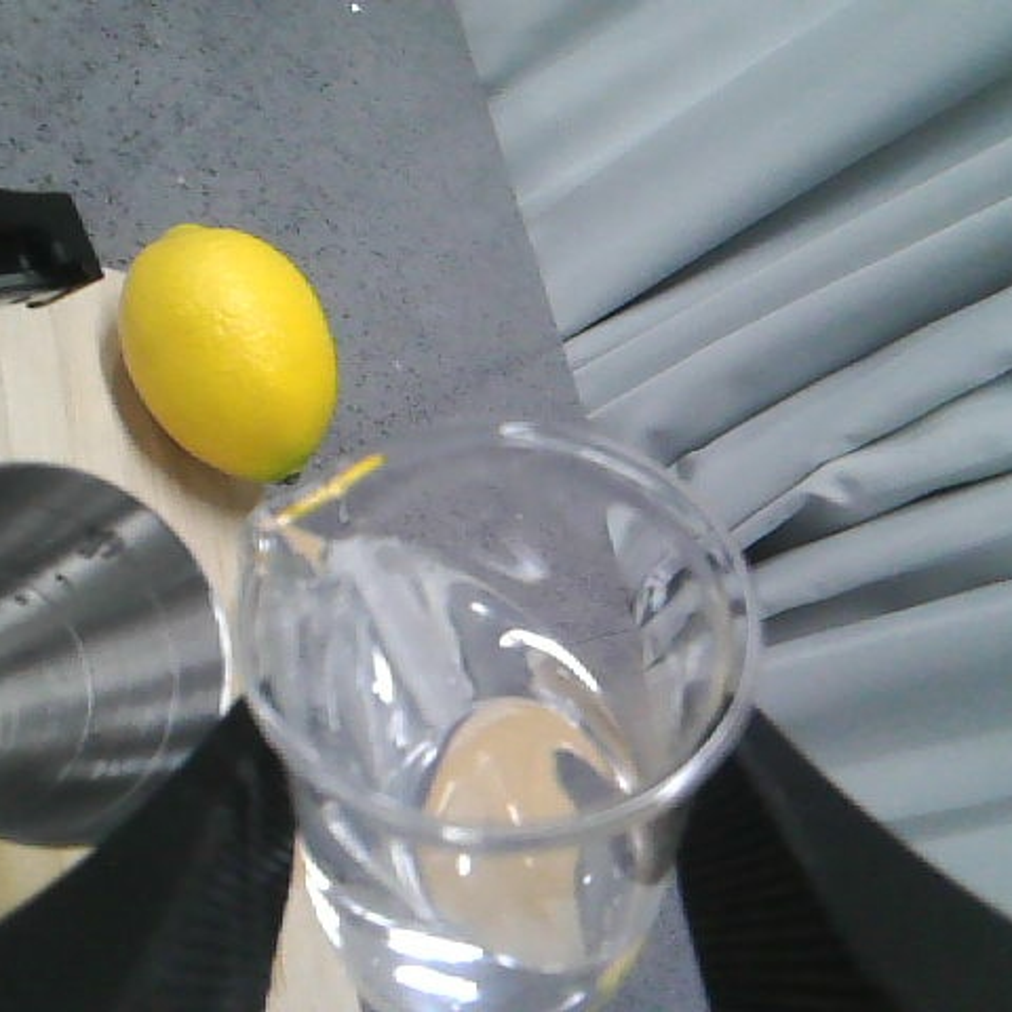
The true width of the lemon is 8 cm.
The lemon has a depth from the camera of 31 cm.
